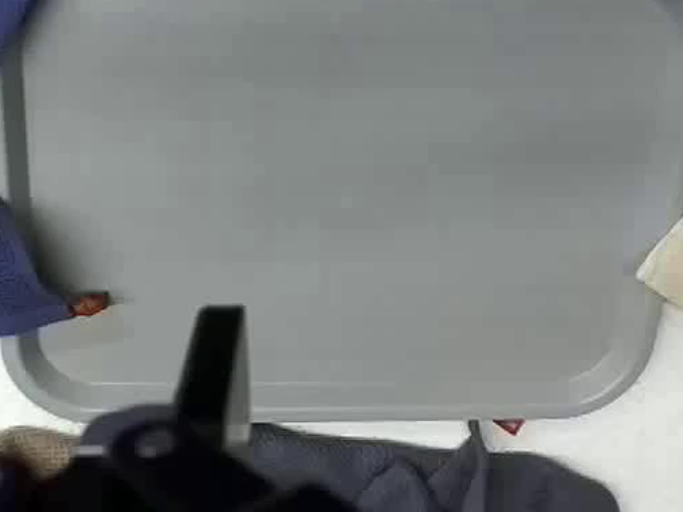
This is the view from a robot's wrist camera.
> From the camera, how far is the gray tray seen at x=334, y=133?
approximately 58.0 centimeters
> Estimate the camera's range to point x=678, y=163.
approximately 60.1 centimeters
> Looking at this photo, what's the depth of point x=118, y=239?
approximately 59.2 centimeters
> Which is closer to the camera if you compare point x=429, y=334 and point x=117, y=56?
point x=117, y=56
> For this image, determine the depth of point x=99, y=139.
approximately 56.4 centimeters
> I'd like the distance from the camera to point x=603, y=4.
approximately 56.5 centimeters
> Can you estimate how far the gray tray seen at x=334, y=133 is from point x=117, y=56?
approximately 13.1 centimeters
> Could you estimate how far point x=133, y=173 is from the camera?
approximately 57.5 centimeters
